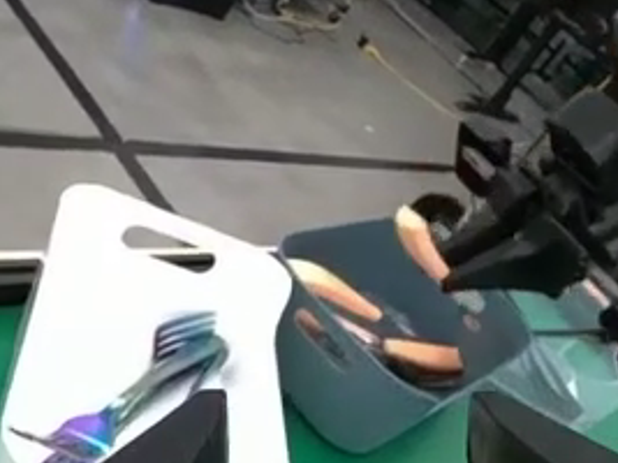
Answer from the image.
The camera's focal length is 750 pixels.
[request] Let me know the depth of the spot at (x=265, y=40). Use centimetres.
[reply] around 382.5 cm
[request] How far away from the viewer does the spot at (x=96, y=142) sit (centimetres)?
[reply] around 226.6 cm
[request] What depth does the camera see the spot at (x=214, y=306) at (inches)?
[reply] around 17.6 in
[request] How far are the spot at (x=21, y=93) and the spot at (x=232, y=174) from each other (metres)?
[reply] around 0.712 m
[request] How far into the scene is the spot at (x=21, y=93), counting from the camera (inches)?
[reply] around 89.0 in
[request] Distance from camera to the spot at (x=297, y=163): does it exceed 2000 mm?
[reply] yes
